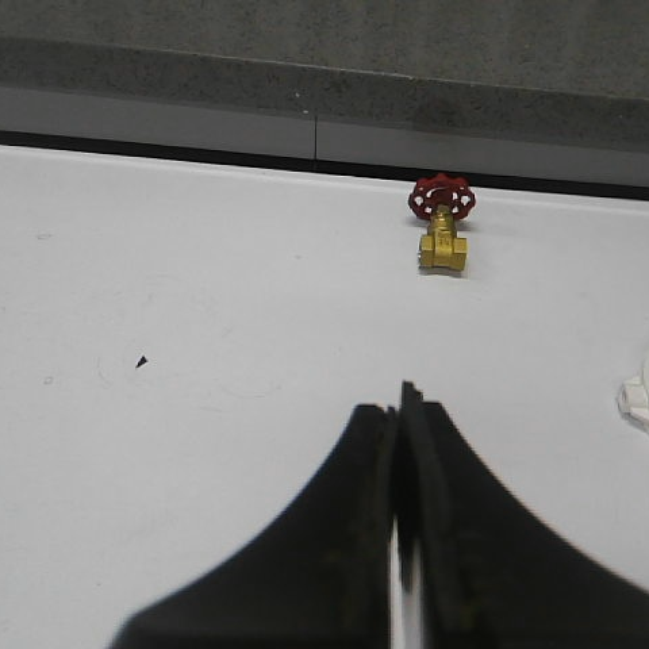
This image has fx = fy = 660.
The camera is 318 mm above the tabletop.
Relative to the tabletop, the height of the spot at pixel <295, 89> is 76 mm.
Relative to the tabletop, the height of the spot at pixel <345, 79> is 88 mm.
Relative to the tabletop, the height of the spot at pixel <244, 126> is 36 mm.
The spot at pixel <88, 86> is 61 mm above the tabletop.
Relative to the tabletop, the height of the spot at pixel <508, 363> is 0 mm.
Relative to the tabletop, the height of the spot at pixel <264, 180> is 0 mm.
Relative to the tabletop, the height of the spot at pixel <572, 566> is 251 mm.
